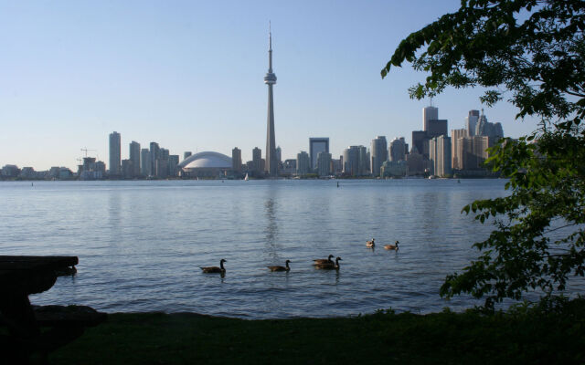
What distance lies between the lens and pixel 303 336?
9.56 metres

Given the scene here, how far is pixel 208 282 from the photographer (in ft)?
63.2

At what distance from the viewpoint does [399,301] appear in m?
15.9

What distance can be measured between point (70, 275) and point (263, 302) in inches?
365

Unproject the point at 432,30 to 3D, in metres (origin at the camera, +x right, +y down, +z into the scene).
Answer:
(1.86, -2.01, 6.73)

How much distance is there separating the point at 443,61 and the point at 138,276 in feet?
54.9

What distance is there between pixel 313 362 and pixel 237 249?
832 inches

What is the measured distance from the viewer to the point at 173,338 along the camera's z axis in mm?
9398

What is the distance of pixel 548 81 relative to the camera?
7359mm

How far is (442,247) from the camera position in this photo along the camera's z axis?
92.8 feet

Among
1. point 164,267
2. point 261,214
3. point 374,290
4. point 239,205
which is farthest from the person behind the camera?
point 239,205

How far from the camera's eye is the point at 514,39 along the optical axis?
317 inches

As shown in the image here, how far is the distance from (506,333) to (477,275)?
1015mm

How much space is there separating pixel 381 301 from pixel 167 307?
659 cm

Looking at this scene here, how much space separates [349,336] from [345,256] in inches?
639

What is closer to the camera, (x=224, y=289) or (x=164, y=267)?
(x=224, y=289)

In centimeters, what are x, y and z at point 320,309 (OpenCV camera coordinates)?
(82, 376, 1499)

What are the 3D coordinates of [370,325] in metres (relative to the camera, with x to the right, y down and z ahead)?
(1.58, 2.90, 10.30)

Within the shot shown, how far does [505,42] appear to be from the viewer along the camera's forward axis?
25.0 feet

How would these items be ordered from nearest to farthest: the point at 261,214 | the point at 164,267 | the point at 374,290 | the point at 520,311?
the point at 520,311 → the point at 374,290 → the point at 164,267 → the point at 261,214

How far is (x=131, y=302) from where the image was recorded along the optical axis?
16141 mm

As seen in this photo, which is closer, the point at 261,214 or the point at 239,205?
the point at 261,214
